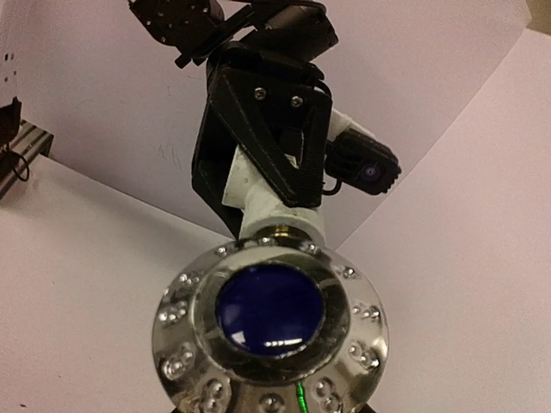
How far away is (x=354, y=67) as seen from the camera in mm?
516

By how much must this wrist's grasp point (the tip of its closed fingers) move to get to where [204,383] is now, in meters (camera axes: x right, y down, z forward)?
(-0.020, -0.004, -0.026)

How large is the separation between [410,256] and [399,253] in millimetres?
30

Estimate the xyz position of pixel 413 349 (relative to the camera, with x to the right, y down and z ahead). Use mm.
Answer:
(292, 289, 506)

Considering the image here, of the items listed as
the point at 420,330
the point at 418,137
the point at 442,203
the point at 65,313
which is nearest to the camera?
the point at 65,313

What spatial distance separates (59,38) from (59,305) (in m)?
0.445

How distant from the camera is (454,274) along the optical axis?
1.665 feet

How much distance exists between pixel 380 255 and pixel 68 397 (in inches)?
26.71

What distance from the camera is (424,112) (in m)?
0.601

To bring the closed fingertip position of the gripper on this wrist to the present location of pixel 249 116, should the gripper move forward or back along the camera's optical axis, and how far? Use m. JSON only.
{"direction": "forward", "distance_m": 0.039}

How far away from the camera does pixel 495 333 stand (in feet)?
1.265

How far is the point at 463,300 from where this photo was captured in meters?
0.467

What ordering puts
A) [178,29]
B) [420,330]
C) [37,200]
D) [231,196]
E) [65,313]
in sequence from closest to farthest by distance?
1. [231,196]
2. [178,29]
3. [65,313]
4. [37,200]
5. [420,330]

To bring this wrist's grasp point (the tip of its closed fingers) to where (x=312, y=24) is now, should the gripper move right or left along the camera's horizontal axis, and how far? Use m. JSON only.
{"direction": "right", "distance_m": 0.032}

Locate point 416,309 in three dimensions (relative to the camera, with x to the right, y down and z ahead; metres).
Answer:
(0.307, 0.214, 0.544)

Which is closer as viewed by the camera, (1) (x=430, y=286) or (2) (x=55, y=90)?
(2) (x=55, y=90)

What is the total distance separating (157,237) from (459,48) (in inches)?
30.24

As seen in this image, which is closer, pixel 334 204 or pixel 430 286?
pixel 430 286

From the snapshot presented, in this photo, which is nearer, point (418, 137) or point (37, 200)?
point (37, 200)

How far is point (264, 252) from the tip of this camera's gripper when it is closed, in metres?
0.037

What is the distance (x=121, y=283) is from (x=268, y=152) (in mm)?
386

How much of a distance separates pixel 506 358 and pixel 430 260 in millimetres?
270

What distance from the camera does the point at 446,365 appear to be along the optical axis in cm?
43.4

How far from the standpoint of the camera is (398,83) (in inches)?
21.68

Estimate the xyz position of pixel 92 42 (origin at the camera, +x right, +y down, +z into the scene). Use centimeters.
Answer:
(-30.7, -28.6, 39.8)

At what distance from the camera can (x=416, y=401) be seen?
441mm

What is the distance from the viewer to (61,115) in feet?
1.501
